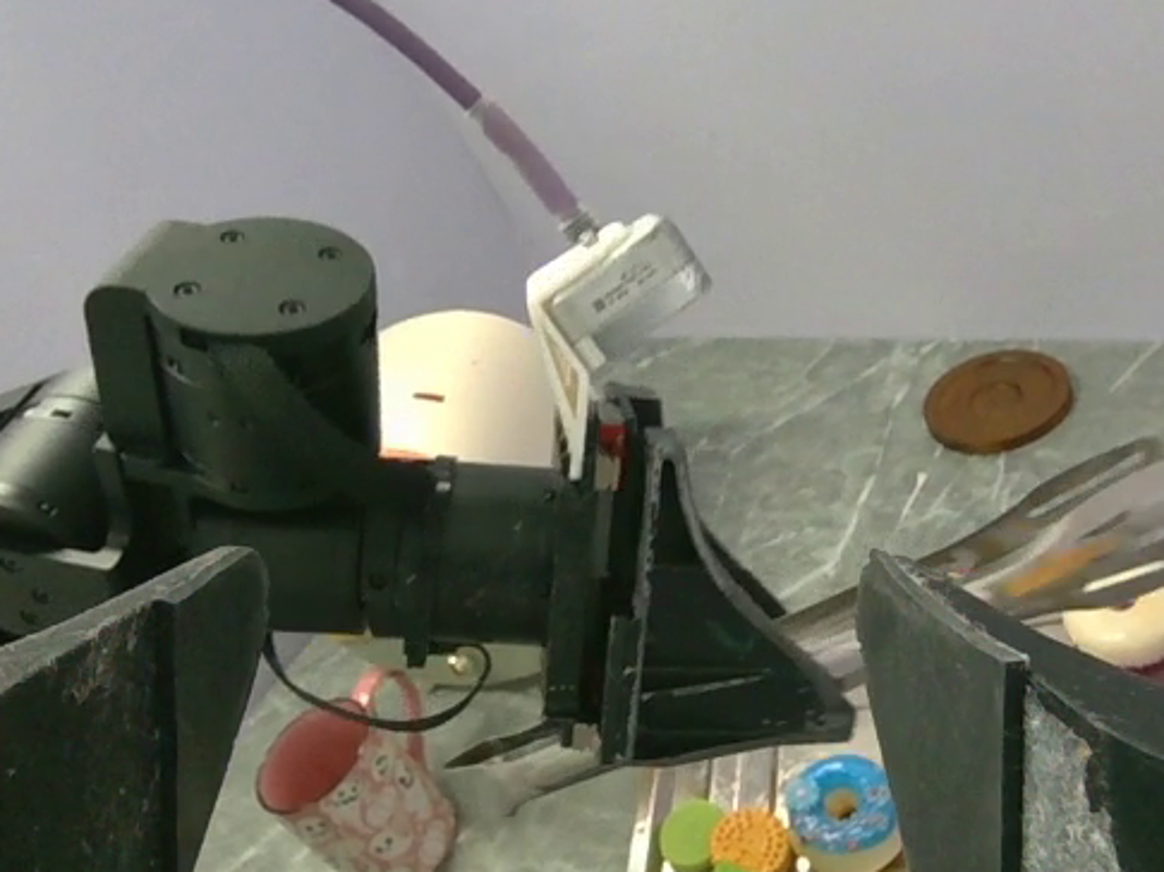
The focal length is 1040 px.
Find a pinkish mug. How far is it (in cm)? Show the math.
Pixel: (350, 789)
Edge pixels: (289, 726), (444, 859)
Apparent size = sqrt((444 - 289)^2 + (859 - 726)^2) = 204 px
Physical size ≈ 13.8 cm
Depth = focal length * physical size / apparent size = 1040 * 13.8 / 204 = 70.4 cm
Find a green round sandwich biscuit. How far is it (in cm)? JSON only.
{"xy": [688, 825], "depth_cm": 63.6}
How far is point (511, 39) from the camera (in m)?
0.975
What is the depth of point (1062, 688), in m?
0.090
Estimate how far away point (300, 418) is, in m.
0.260
